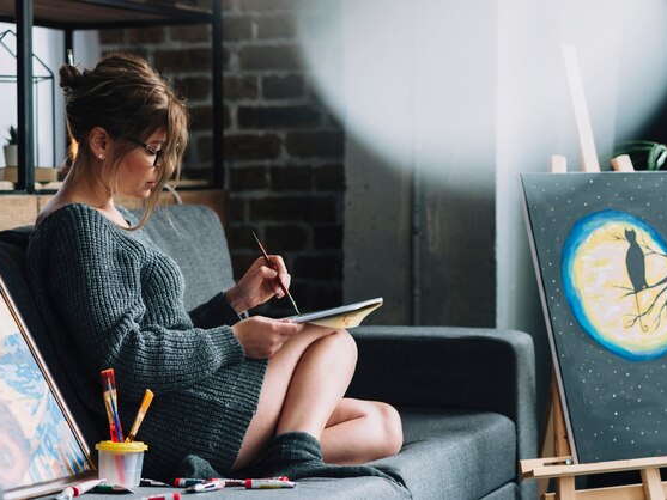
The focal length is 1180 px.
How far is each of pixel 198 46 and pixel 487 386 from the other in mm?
1572

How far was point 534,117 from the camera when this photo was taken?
3.39m

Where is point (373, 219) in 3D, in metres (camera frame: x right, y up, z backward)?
(0.11, 0.09, -3.40)

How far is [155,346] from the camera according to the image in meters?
2.08

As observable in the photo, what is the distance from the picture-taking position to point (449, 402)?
9.35 ft

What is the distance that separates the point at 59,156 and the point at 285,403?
5.51 ft

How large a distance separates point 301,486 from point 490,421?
0.81 meters

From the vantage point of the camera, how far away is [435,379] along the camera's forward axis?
2861 millimetres

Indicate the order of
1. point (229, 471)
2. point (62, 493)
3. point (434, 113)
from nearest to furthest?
point (62, 493), point (229, 471), point (434, 113)

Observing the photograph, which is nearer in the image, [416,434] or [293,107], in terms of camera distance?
[416,434]

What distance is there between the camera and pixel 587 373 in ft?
8.44

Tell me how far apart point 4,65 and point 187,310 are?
1.16m

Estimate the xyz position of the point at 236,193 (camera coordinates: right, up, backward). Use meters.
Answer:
(-0.31, 0.18, -3.72)

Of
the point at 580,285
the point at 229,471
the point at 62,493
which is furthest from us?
the point at 580,285

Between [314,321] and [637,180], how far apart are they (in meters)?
0.98

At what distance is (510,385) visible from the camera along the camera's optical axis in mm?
2774

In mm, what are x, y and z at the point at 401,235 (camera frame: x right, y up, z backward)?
(194, 43, -3366)

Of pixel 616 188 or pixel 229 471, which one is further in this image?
pixel 616 188

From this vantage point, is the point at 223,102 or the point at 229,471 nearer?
the point at 229,471

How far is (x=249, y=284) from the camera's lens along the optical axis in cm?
244

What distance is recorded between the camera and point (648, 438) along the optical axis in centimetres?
254

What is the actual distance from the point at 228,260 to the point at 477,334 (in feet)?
2.15

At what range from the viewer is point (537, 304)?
11.6ft
